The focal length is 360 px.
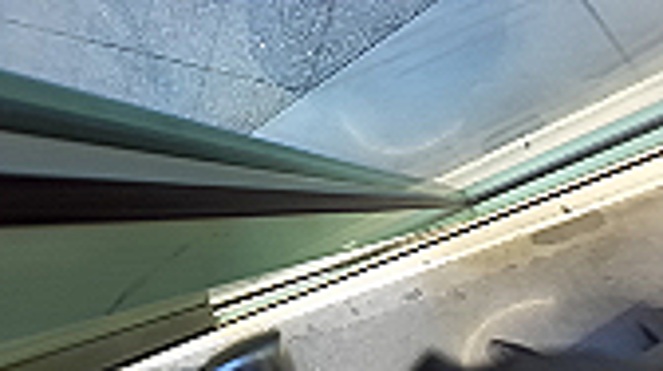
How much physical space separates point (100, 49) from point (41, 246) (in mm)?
1453

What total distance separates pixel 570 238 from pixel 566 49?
1.502 feet

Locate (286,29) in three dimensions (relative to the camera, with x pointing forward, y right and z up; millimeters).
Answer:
(1066, -132, 467)

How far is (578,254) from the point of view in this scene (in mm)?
831

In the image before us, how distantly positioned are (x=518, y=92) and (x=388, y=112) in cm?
34.8

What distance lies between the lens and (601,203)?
813 mm

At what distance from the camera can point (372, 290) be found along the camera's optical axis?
1.061m

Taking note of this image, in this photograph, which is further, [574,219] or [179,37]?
[179,37]

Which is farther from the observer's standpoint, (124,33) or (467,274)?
(124,33)

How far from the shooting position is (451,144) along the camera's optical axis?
1.027m

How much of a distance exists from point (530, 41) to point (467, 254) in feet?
1.846

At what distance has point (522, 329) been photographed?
880 mm

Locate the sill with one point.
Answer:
[345, 270]

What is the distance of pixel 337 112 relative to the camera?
1.137 m

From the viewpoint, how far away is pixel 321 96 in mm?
1133

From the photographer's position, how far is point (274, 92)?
3.823ft

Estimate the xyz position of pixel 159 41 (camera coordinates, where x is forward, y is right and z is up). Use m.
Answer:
(1.199, -0.573, 0.485)

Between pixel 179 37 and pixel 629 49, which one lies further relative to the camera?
pixel 179 37
